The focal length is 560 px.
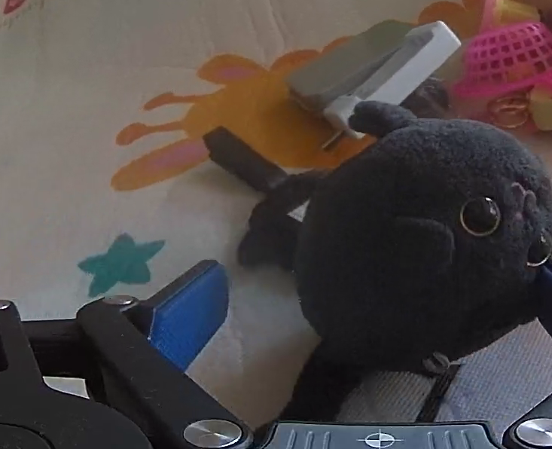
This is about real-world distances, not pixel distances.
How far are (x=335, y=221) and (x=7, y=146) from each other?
1.209 ft

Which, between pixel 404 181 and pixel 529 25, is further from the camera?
pixel 529 25

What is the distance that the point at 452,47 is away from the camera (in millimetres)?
273

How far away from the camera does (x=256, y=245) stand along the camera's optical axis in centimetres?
25.1

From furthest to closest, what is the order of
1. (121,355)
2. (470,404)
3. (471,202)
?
(470,404)
(471,202)
(121,355)

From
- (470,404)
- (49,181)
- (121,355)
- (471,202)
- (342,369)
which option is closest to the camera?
(121,355)

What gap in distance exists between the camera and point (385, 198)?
0.459ft

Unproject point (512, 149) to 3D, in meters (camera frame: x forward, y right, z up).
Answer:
(0.138, 0.062, 0.019)

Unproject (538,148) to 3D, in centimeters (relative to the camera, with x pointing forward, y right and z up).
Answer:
(26.7, 13.5, 3.7)

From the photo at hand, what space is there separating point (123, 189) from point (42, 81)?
247 mm

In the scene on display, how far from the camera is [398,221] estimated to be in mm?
138

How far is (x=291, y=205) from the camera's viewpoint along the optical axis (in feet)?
0.873

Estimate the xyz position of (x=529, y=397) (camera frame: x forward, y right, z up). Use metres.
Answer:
(0.165, 0.080, -0.059)

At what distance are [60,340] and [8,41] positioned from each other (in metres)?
0.560

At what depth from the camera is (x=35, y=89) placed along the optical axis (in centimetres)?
49.3

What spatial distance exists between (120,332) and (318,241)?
6.8cm

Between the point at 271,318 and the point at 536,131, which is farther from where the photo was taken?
the point at 536,131

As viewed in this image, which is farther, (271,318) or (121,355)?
(271,318)

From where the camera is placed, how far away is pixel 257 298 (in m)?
0.234

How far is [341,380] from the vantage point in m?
0.191

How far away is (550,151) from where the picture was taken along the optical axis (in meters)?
0.261

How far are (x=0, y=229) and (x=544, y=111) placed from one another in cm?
32.4

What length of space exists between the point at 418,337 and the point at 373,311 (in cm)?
1.4
